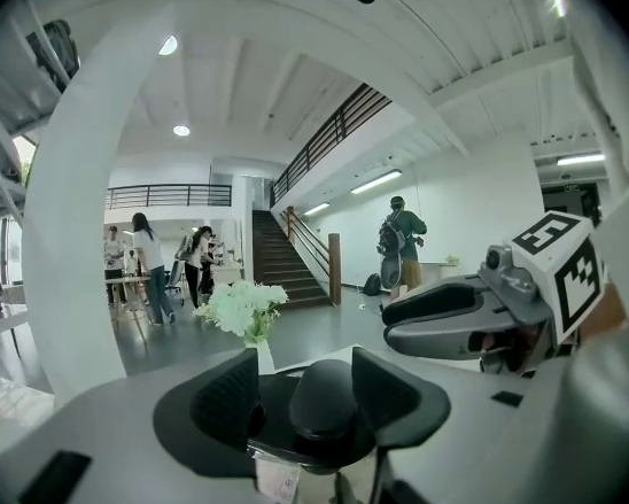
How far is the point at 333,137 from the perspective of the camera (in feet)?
10.74

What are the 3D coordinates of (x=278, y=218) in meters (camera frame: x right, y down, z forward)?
(-1.265, -1.185, 6.002)

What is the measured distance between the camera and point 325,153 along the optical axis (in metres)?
3.42

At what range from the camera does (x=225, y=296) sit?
0.994 ft

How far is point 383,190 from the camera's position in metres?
3.62

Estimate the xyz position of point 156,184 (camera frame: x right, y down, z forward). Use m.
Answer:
(-5.467, -2.495, 4.579)

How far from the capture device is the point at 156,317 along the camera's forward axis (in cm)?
189.1

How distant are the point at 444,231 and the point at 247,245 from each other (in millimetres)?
3130

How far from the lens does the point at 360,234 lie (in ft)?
13.96

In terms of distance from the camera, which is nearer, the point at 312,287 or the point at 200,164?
the point at 312,287

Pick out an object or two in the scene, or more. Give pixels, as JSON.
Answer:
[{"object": "knob", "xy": [326, 398]}]

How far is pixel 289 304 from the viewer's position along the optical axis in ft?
9.11

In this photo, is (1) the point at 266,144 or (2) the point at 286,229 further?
(1) the point at 266,144

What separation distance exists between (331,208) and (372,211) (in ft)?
5.50

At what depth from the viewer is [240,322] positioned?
27.8 cm

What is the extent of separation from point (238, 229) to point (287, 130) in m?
5.82

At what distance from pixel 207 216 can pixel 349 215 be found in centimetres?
486.8

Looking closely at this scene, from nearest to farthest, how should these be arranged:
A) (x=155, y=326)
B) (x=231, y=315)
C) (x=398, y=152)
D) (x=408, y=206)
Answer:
1. (x=231, y=315)
2. (x=155, y=326)
3. (x=398, y=152)
4. (x=408, y=206)
